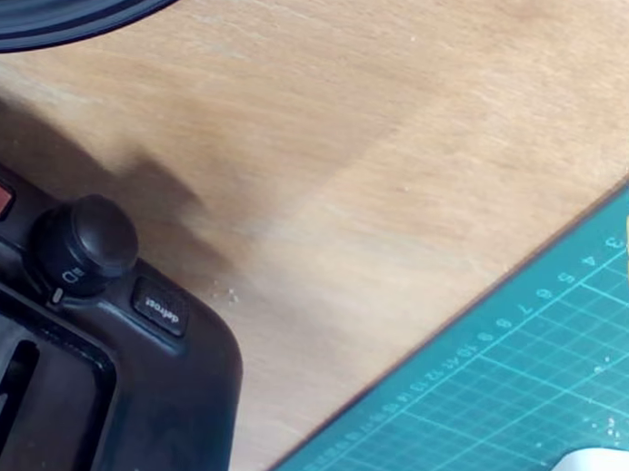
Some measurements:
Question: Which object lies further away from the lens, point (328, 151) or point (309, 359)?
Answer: Point (309, 359)

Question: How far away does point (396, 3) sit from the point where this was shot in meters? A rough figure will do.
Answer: 0.24 m

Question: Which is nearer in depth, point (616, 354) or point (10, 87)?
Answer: Point (10, 87)

